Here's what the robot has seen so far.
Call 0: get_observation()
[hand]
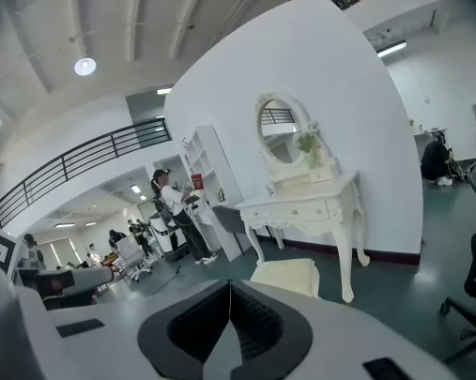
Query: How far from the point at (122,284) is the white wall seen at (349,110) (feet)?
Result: About 14.3 feet.
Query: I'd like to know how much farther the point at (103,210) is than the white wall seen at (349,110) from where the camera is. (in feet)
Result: 9.4 feet behind.
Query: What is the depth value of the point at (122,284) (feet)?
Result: Estimated at 7.1 feet.
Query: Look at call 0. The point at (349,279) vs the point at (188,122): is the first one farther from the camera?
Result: No
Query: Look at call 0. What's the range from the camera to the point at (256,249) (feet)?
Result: Around 4.7 feet.
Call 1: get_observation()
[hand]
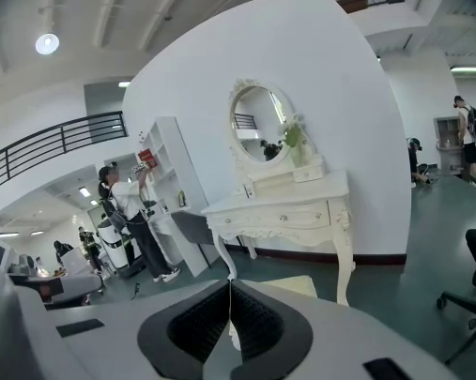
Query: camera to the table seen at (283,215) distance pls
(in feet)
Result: That's 2.2 feet.
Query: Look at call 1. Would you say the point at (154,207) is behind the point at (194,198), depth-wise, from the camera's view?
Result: Yes
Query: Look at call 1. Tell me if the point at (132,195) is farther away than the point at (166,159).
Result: No
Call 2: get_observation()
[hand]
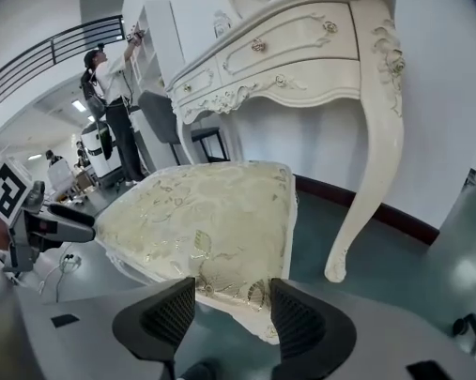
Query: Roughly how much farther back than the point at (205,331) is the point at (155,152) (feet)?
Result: Roughly 2.7 feet farther from the camera.
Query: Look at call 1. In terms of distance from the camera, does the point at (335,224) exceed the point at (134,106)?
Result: No
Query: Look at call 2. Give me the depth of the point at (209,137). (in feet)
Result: The camera is 4.4 feet from the point at (209,137).
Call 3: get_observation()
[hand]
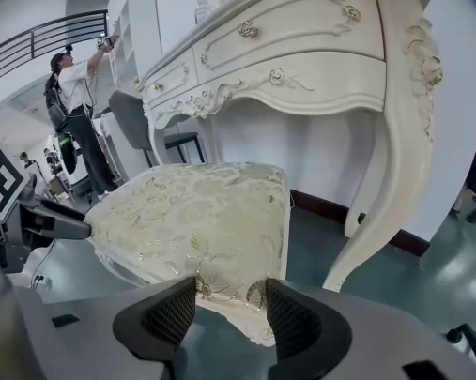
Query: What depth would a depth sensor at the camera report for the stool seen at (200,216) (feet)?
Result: Approximately 0.4 feet.
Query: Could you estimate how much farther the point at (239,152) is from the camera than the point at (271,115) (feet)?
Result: Approximately 0.8 feet.
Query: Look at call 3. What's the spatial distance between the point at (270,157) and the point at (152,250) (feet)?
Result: I'd say 2.6 feet.
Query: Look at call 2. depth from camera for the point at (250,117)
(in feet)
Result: Estimated at 3.1 feet.
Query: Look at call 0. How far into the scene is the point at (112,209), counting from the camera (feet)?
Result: Maybe 12.4 feet.
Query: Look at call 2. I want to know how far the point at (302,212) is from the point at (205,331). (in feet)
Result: Around 2.3 feet.
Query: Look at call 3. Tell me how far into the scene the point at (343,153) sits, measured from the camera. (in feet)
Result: Approximately 1.8 feet.
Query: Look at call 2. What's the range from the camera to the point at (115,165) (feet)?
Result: 6.0 feet, roughly.
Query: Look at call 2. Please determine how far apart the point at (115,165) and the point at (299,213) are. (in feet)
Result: It's about 8.4 feet.
